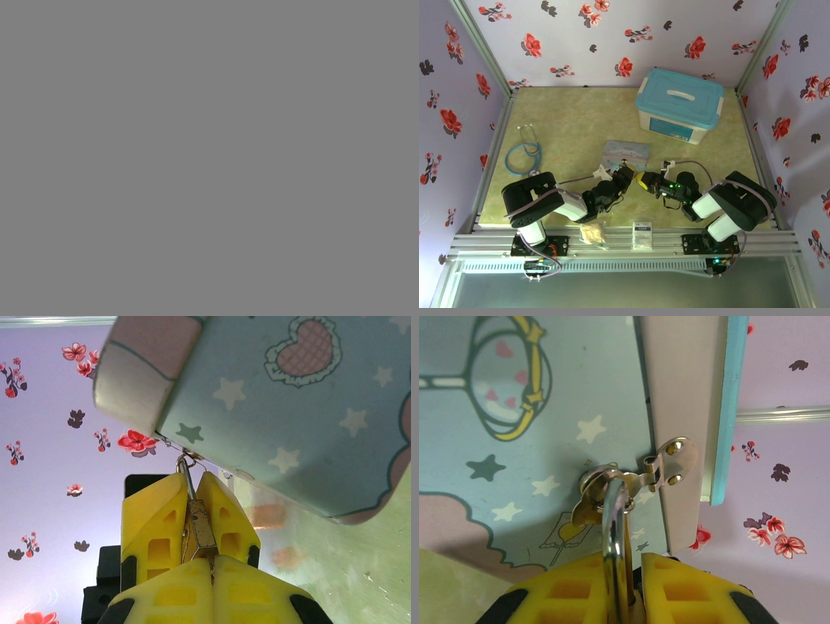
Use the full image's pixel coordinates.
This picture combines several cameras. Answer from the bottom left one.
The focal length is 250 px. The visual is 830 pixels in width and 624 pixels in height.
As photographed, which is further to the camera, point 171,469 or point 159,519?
point 171,469

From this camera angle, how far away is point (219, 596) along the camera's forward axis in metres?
0.064

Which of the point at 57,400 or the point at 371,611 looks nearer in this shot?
the point at 371,611

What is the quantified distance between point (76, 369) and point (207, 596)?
2.776 ft

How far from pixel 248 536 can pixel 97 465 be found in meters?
0.710

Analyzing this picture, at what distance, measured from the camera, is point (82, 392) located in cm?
73.7

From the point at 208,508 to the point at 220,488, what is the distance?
0.010 metres

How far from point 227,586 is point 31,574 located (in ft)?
2.775

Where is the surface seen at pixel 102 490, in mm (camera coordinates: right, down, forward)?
(-310, 58, 732)

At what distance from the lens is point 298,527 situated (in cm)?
24.5

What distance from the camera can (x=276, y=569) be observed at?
0.316 meters

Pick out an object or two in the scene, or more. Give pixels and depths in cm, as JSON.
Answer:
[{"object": "tiny brass padlock", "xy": [200, 531], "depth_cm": 9.5}]

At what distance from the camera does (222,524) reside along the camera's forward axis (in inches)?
4.24

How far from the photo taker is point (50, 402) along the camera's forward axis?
0.726m

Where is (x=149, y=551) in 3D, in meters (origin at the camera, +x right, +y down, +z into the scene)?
(-0.024, 0.033, 0.103)

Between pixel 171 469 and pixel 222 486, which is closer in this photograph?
pixel 222 486

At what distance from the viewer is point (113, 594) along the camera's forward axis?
0.456ft

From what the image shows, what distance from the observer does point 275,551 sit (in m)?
0.313
